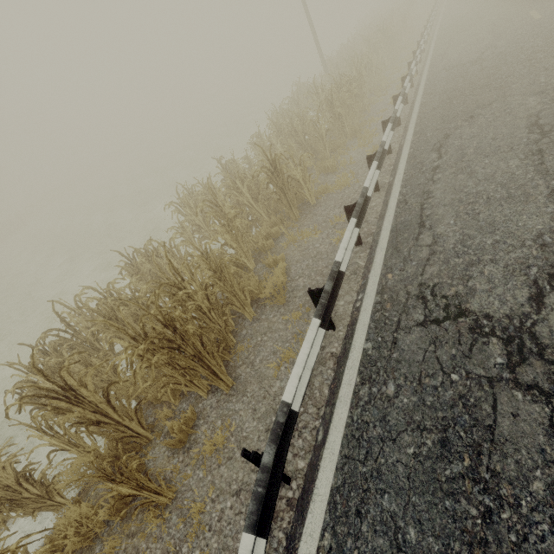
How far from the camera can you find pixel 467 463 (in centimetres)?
239

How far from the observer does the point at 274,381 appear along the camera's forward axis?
4043mm

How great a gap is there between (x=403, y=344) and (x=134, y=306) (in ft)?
16.2

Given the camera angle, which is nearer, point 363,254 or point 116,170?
point 363,254

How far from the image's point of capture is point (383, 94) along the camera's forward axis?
12.2 m

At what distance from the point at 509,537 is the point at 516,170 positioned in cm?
526

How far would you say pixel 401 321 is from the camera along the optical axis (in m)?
3.68

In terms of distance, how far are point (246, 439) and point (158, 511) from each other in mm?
1315

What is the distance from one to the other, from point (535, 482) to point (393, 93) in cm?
1386

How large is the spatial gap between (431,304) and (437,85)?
33.0 ft

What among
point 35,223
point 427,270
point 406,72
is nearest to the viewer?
point 427,270

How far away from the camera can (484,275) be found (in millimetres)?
3609

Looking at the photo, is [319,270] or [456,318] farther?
[319,270]

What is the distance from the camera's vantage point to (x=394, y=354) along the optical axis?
340 cm

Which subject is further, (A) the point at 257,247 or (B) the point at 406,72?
(B) the point at 406,72

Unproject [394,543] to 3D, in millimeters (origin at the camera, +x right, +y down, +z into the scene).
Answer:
(952, 2160, 2248)

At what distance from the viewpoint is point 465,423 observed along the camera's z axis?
2.60 m

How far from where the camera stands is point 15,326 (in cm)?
1244

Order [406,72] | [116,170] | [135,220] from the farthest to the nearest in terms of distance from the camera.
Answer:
[116,170] → [135,220] → [406,72]

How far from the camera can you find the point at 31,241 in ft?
93.8

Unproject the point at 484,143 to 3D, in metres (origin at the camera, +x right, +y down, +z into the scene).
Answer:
(4.36, -2.81, 5.82)

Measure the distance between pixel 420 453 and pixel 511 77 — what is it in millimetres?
9997
